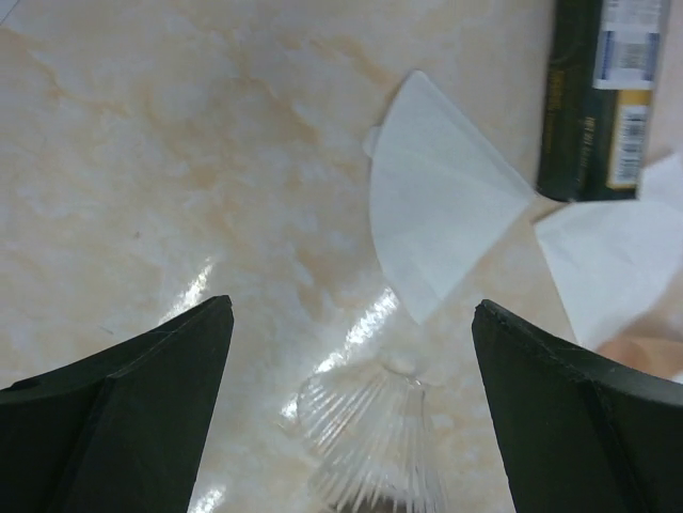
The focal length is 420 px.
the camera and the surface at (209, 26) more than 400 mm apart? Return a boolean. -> false
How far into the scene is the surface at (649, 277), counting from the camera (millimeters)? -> 300 mm
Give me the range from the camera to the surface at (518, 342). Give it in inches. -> 4.2 in
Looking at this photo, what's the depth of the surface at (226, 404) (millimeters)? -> 272 mm
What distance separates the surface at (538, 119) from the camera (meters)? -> 0.264 m
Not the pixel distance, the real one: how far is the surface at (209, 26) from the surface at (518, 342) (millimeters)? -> 214 mm
